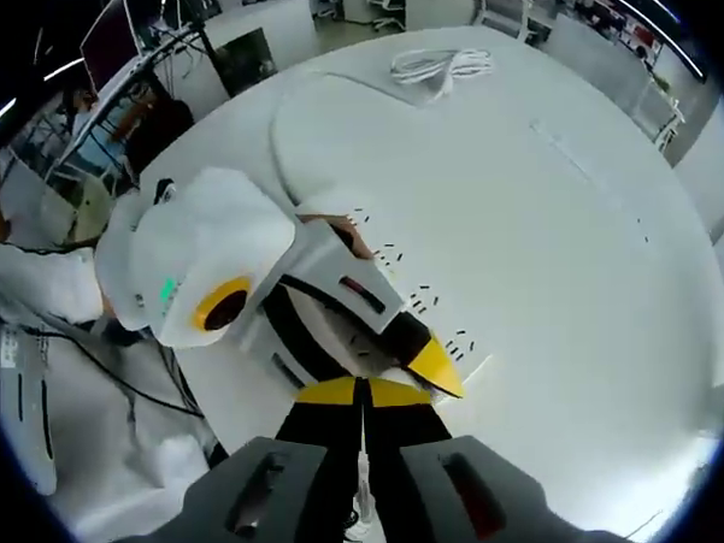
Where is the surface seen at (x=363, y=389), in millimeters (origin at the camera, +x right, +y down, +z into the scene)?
(0, 52, 103)

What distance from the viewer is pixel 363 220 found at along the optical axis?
21.3 cm

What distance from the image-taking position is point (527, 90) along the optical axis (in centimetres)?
32.8

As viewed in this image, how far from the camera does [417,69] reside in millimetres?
294

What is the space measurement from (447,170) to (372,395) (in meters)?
0.252

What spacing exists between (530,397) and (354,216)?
0.230 metres

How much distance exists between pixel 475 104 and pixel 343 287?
37.4 centimetres

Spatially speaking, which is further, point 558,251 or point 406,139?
point 406,139

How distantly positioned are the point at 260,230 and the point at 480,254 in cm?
20.4

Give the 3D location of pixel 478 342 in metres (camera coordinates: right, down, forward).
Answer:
(0.089, 0.054, 0.175)

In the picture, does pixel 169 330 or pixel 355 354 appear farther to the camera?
pixel 355 354

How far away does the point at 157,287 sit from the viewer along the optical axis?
6.3 centimetres

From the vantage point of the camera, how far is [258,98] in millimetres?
357

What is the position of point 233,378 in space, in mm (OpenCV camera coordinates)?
(-120, 101, 202)

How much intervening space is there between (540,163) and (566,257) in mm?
139

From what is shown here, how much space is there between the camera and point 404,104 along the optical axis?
31.1 centimetres

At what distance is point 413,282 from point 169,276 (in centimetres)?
16.0

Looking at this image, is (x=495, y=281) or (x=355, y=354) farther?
(x=495, y=281)

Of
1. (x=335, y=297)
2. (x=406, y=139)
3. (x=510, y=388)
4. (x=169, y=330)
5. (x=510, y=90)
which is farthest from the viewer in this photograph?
(x=510, y=90)

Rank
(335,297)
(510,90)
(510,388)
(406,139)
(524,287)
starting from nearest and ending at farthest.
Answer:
(335,297) < (510,388) < (524,287) < (406,139) < (510,90)

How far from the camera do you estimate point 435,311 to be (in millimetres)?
184

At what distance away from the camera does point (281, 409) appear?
0.190 meters

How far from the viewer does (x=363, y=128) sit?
29.4cm
